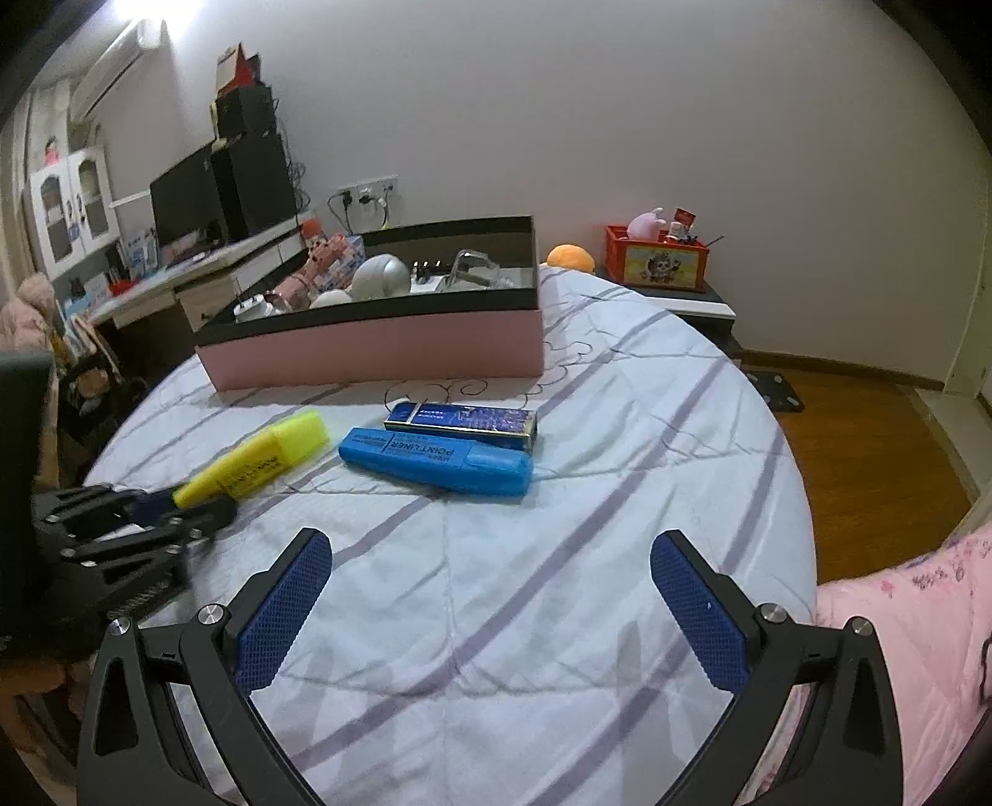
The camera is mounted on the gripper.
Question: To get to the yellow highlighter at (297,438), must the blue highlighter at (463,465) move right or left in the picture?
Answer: Left.

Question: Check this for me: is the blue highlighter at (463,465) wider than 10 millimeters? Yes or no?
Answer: Yes.

